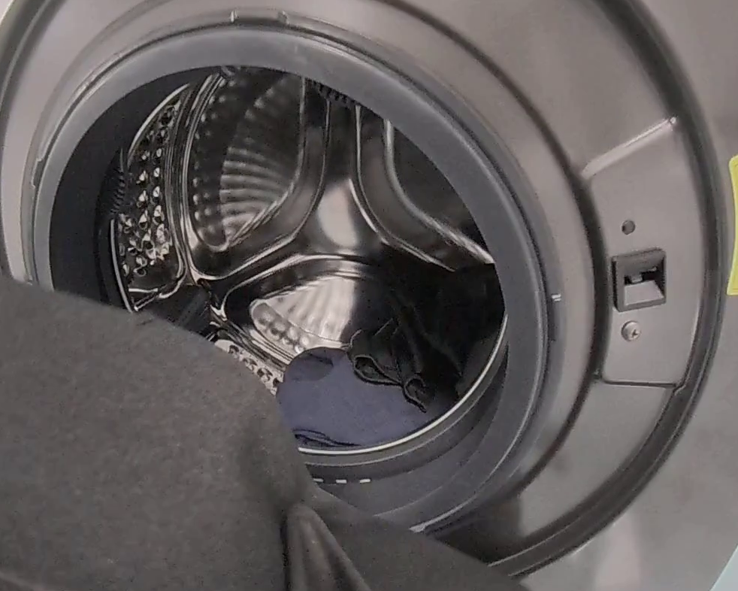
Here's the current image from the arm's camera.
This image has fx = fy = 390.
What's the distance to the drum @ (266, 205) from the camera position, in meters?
0.470 meters

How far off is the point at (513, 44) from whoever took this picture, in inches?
4.7 inches

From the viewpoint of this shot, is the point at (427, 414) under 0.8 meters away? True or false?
true

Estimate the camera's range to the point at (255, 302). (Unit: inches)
21.3 inches

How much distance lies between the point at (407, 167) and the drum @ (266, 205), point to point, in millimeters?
180 millimeters

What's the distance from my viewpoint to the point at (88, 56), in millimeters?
143 millimeters

